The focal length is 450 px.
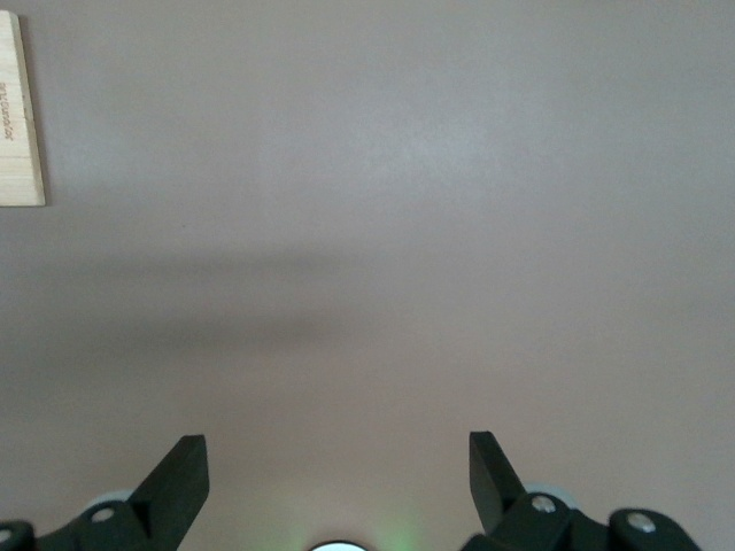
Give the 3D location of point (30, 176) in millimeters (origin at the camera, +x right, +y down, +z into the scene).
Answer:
(-450, -134, 583)

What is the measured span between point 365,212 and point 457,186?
13.5cm

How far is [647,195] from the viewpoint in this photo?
640 millimetres

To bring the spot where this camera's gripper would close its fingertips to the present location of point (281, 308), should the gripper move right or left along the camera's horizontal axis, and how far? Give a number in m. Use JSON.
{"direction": "left", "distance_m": 0.118}

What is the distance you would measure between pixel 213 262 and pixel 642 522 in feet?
2.008

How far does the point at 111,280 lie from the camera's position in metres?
0.631

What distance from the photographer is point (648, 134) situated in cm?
62.4

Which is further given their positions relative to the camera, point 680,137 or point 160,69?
point 680,137

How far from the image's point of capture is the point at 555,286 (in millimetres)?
660

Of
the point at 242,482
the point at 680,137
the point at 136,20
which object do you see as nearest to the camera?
the point at 136,20

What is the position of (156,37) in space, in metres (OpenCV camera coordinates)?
(-0.280, -0.315, 0.576)

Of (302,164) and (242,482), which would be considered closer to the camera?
(302,164)

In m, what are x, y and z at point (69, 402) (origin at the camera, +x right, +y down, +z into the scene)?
(-0.453, 0.188, 0.662)

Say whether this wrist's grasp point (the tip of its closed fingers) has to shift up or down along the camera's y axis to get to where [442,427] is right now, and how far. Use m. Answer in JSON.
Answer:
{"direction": "down", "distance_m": 0.176}

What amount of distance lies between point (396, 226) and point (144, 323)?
0.393 meters

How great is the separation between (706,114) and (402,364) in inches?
22.11

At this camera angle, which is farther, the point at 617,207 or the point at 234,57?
the point at 617,207

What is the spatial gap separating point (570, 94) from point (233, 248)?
0.516 meters

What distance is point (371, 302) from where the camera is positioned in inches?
25.70

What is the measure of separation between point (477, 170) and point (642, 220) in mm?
259

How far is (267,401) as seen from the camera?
0.675 metres

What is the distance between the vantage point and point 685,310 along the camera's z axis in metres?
0.675

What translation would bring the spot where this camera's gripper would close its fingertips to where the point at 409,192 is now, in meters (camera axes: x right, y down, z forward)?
(0.066, -0.180, 0.463)

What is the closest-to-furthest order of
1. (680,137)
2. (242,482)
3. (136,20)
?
(136,20) < (680,137) < (242,482)

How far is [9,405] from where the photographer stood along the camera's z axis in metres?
0.660

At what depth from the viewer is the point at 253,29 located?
57.9cm

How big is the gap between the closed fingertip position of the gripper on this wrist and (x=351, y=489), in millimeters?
613
